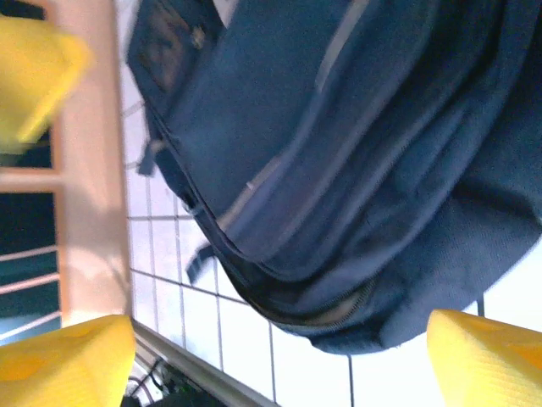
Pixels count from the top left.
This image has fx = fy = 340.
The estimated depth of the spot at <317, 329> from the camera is 21.9 cm.
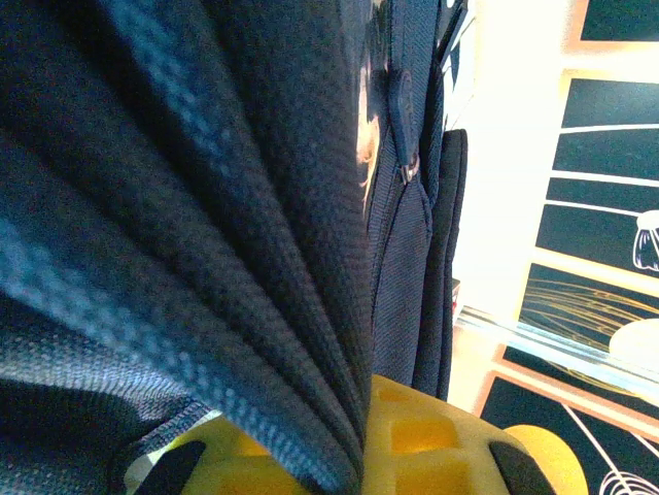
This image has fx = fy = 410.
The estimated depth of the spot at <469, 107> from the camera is 54.1 cm.
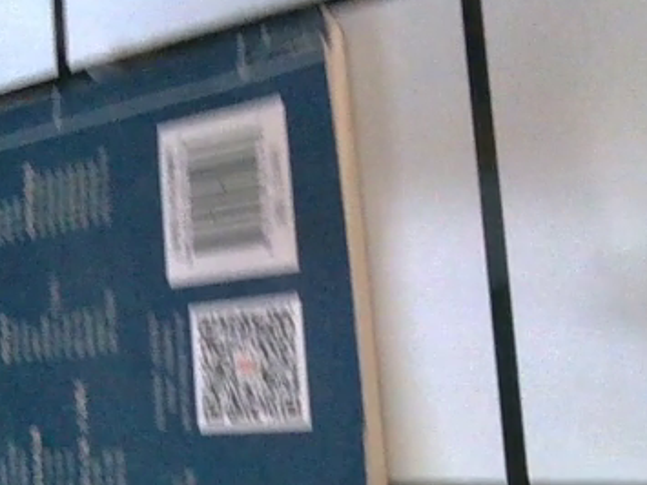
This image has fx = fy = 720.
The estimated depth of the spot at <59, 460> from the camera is 16.1 cm.
